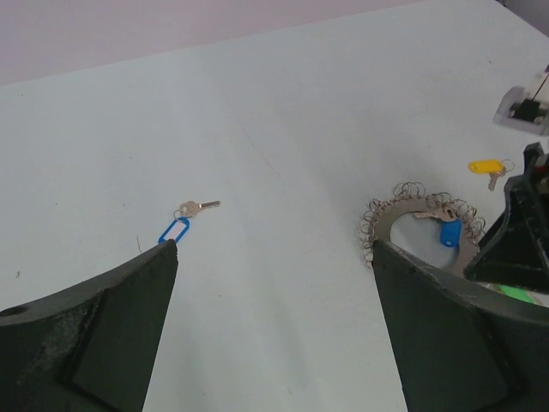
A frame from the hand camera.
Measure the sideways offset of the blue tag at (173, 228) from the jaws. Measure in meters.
Left: 0.130 meters.

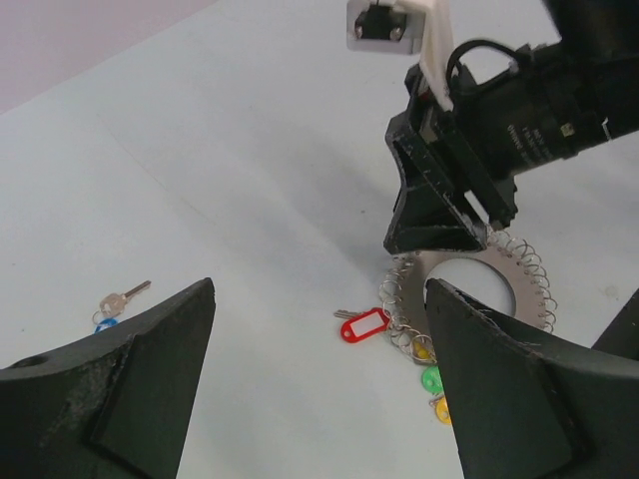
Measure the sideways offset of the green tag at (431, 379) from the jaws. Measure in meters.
Right: 0.098 meters.

